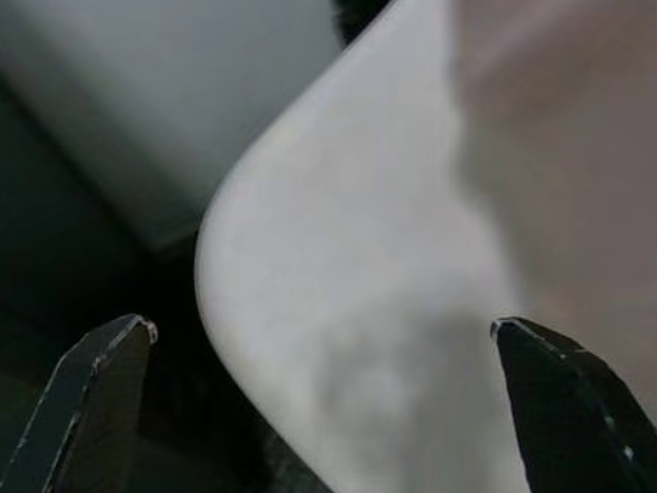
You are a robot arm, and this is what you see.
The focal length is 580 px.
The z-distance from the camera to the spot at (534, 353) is 0.101 meters.
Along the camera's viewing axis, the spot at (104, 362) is 0.083 meters out.
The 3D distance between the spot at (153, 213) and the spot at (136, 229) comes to 0.044 meters.
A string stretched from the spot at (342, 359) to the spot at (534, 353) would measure 0.264 meters.
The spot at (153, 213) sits 0.904 meters from the camera.
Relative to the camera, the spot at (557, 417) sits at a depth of 0.089 meters.
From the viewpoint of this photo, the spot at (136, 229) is 0.873 meters away.
